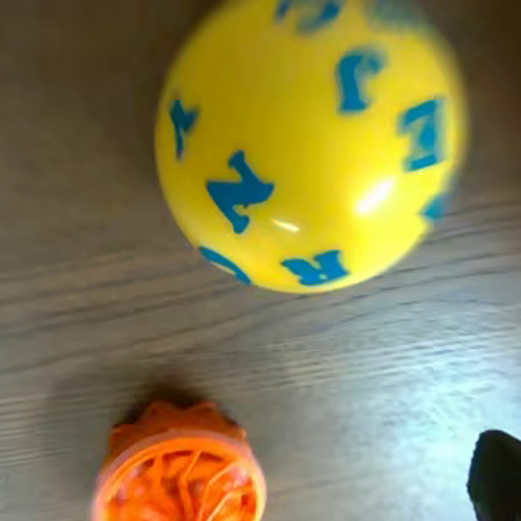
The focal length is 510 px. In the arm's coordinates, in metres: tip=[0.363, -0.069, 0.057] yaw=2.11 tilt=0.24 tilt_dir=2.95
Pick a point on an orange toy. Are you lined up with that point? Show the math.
Orange toy: pixel (180, 492)
Where the gripper would land: (199, 329)
Gap right in the image: about -0.008 m
Gap up in the image: about -0.041 m
Image right, in the arm's axes = (cos(yaw), sin(yaw)) = (cos(2.11), sin(2.11)) = (-0.513, 0.858)
Image up, in the arm's axes = (-sin(yaw), cos(yaw)) = (-0.858, -0.513)
Move = gap right * image right + gap up * image up = -0.008 * (-0.513, 0.858) + (-0.041) * (-0.858, -0.513) = (0.039, 0.014) m
New position = tip + move = (0.363, -0.069) + (0.039, 0.014) = (0.402, -0.055) m
Length of the move = sqrt(0.039^2 + 0.014^2) = 0.041 m
Lined up (within 0.02 m)? 0.041 >= 0.02, so no
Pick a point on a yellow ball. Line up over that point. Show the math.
Yellow ball: pixel (312, 131)
Where the gripper would land: (199, 329)
Gap right in the image: about 0.013 m
Gap up in the image: about 0.060 m
Image right, in the arm's axes = (cos(yaw), sin(yaw)) = (cos(2.11), sin(2.11)) = (-0.513, 0.858)
Image up, in the arm's axes = (-sin(yaw), cos(yaw)) = (-0.858, -0.513)
Move = gap right * image right + gap up * image up = 0.013 * (-0.513, 0.858) + 0.060 * (-0.858, -0.513) = (-0.058, -0.020) m
New position = tip + move = (0.363, -0.069) + (-0.058, -0.020) = (0.305, -0.089) m
Length of the move = sqrt((-0.058)^2 + (-0.020)^2) = 0.061 m
Lined up before moving (within 0.02 m)? 0.061 >= 0.02, so no
